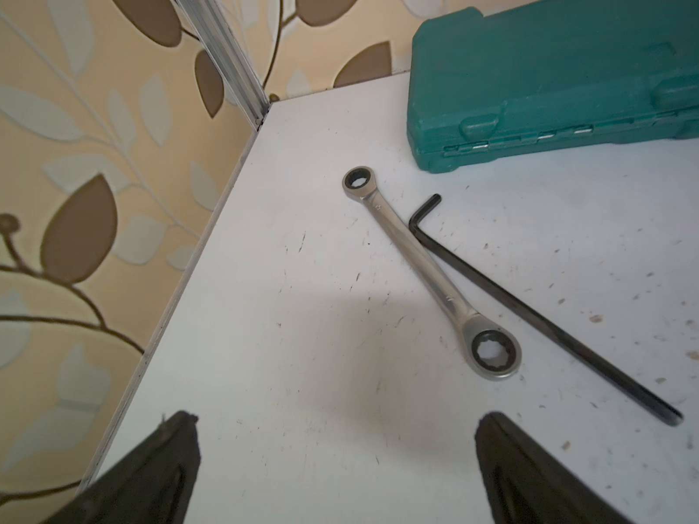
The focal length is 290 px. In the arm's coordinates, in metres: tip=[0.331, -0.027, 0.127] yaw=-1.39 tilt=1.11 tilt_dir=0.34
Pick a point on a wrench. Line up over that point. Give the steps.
Wrench: pixel (427, 269)
Going straight down, the gripper lands at: (394, 453)
Gap right in the image: about 0.041 m
Gap up in the image: about 0.119 m
Image right, in the arm's axes = (cos(yaw), sin(yaw)) = (cos(-1.39), sin(-1.39)) = (0.180, -0.984)
Image up, in the arm's axes = (-sin(yaw), cos(yaw)) = (0.984, 0.180)
Move = gap right * image right + gap up * image up = 0.041 * (0.180, -0.984) + 0.119 * (0.984, 0.180) = (0.124, -0.019) m
Goal = tip + move = (0.331, -0.027) + (0.124, -0.019) = (0.455, -0.046) m
Distance to move = sqrt(0.124^2 + (-0.019)^2) = 0.125 m
Lined up already (within 0.02 m)? 0.125 >= 0.02, so no
